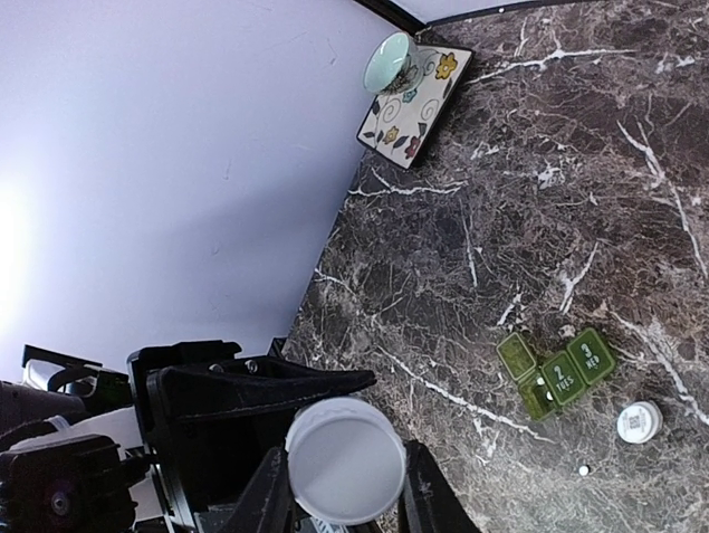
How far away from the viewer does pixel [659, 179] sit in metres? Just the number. 0.250
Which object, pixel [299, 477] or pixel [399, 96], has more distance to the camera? pixel [399, 96]
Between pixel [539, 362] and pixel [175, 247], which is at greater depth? pixel [175, 247]
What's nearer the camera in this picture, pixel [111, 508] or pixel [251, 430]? pixel [111, 508]
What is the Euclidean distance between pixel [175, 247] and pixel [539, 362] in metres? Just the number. 0.610
